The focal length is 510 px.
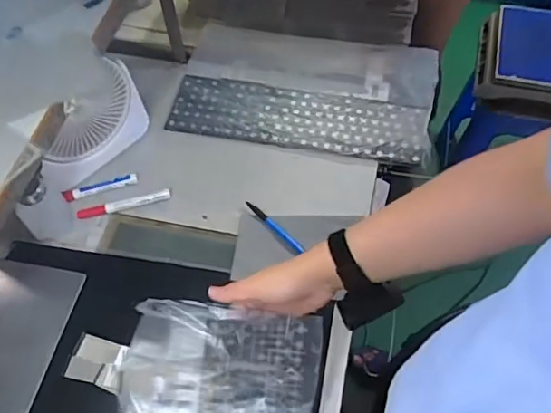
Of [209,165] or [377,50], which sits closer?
[209,165]

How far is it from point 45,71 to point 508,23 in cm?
127.8

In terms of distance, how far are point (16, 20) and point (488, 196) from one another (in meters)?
0.580

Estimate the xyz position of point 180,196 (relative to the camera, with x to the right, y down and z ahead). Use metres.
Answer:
(-0.149, -0.015, 0.810)

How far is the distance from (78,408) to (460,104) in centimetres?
167.8

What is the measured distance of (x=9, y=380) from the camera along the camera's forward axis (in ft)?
2.185

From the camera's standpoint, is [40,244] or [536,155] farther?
[40,244]

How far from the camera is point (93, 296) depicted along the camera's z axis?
72.0 cm

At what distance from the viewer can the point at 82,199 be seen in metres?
0.802

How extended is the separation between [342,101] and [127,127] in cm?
37.4

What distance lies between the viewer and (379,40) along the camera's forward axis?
1027 millimetres

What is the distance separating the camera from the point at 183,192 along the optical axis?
32.13 inches

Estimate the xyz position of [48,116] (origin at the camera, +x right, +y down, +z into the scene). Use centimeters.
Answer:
(-25.2, -10.0, 57.0)

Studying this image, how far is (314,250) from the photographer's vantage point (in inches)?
21.70

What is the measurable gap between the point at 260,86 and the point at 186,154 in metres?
0.198

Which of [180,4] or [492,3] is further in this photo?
[492,3]

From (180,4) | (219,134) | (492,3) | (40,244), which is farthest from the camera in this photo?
(492,3)

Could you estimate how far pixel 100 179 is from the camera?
82.4cm

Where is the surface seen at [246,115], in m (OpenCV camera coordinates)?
(-0.052, -0.160, 0.902)

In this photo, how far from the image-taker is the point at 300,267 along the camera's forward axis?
0.551 metres

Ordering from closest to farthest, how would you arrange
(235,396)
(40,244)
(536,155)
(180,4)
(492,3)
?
(536,155) → (235,396) → (40,244) → (180,4) → (492,3)

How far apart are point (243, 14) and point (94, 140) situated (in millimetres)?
413

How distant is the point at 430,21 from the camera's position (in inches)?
58.57
